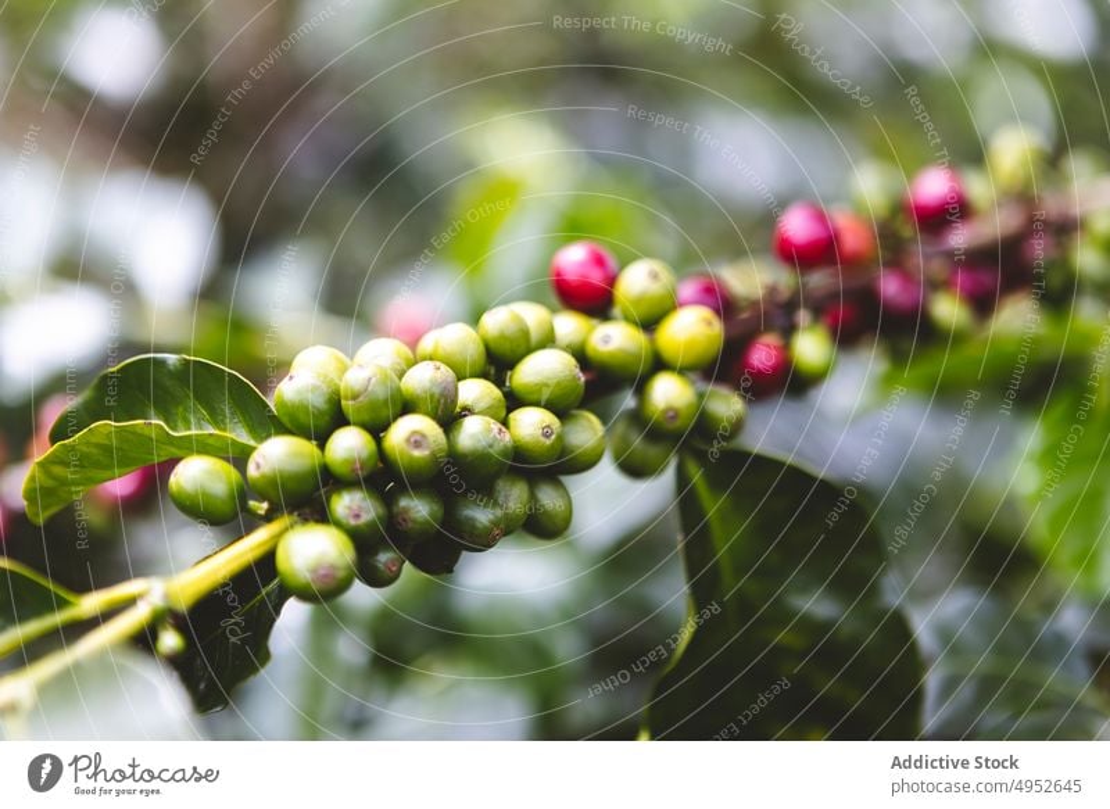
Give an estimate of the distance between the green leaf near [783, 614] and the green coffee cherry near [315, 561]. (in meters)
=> 0.109m
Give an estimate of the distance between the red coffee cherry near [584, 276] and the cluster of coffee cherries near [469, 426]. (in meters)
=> 0.056m
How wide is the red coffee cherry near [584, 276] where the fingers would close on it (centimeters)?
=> 1.3cm
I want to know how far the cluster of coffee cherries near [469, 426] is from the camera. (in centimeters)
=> 26.1cm
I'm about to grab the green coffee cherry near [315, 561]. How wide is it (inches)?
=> 0.5in
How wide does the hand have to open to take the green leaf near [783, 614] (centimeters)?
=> 4.9cm
